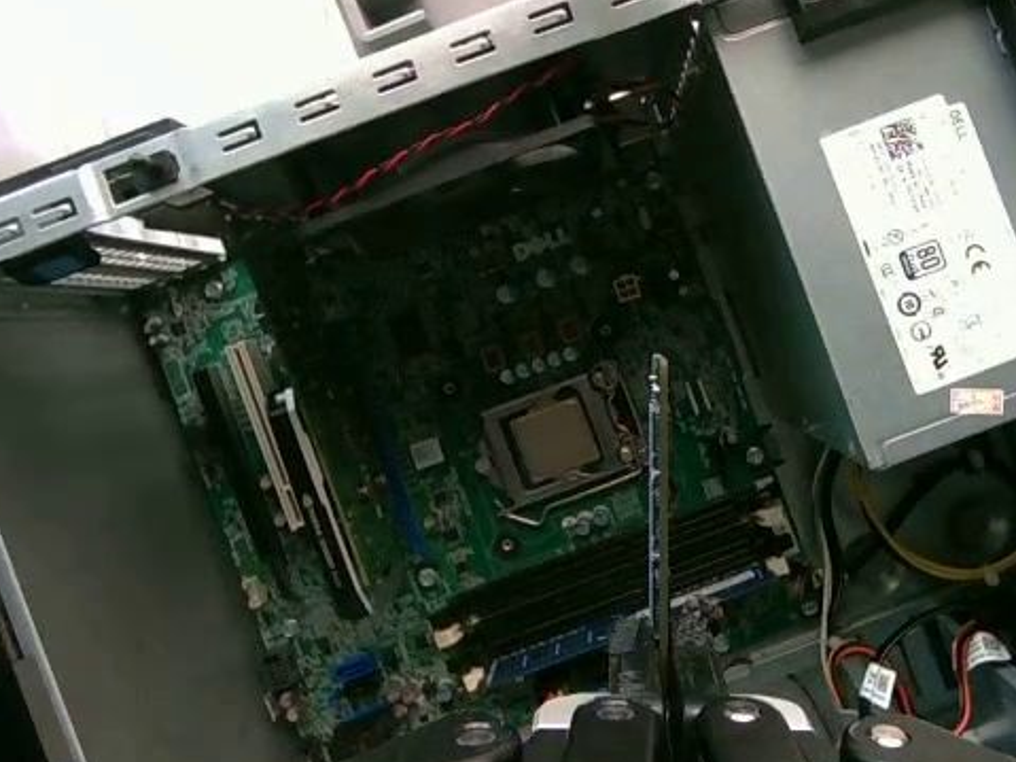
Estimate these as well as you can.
> Could you tell me how far apart the large white rectangular label located at <923, 206> and the green motherboard located at <444, 366> really are? [millimeters] Number only.
222
> How far should the jaws open to grab the large white rectangular label? [millimeters] Number only.
41
> Actual length of the large white rectangular label, please. [millimeters] Number only.
78
> What's the z-distance of the green motherboard from the camera? [millimeters] Number only.
378
